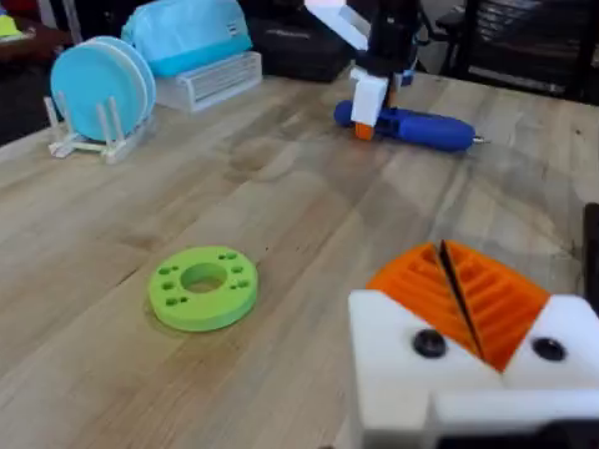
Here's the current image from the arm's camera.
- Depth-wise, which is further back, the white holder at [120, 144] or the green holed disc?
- the white holder
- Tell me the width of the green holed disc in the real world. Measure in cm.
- 8.8cm
